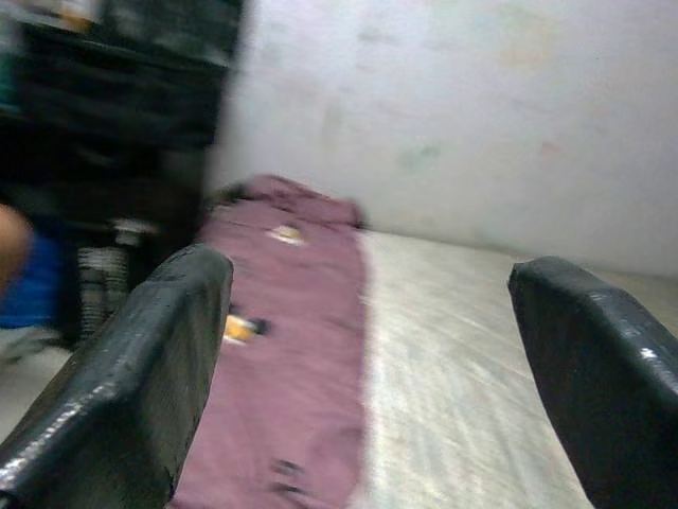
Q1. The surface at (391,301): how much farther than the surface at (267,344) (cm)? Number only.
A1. 26.8

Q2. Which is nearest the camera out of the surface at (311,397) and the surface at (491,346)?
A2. surface at (311,397)

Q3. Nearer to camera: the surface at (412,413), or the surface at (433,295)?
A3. surface at (412,413)

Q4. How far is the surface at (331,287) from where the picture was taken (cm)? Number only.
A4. 98.2

